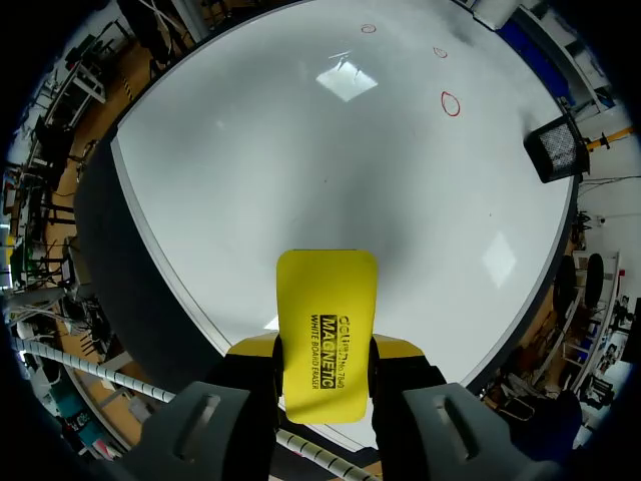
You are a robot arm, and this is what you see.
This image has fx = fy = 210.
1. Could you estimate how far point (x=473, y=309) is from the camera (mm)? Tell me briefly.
The camera sees point (x=473, y=309) at a depth of 173 millimetres.
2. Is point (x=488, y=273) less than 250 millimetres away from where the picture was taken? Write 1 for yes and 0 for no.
1
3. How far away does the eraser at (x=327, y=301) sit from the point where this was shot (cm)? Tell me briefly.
The distance between the lens and the eraser at (x=327, y=301) is 9.8 centimetres.
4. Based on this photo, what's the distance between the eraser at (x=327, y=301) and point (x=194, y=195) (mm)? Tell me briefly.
The eraser at (x=327, y=301) and point (x=194, y=195) sit about 157 millimetres from each other.
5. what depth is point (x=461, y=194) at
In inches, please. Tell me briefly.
Point (x=461, y=194) has a depth from the camera of 6.8 inches.
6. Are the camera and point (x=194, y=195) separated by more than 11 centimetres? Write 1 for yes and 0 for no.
1
